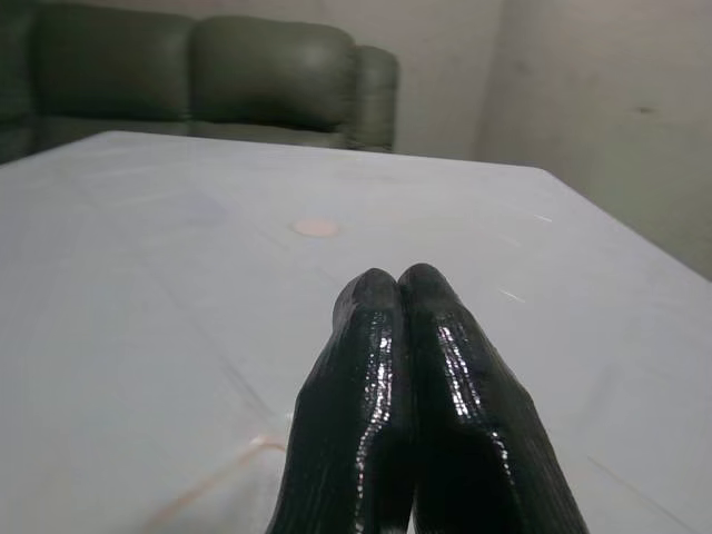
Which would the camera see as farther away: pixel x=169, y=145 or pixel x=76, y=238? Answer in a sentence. The farther one is pixel x=169, y=145.
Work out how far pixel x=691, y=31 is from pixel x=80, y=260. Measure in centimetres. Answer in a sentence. It's about 100.5 cm.
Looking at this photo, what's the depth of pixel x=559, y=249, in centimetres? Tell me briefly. Close to 45.6 cm.
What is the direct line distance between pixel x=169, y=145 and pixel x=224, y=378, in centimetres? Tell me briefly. Just about 68.9 cm.
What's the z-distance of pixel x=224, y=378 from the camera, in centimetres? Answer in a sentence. Pixel x=224, y=378 sits about 23.6 cm away.
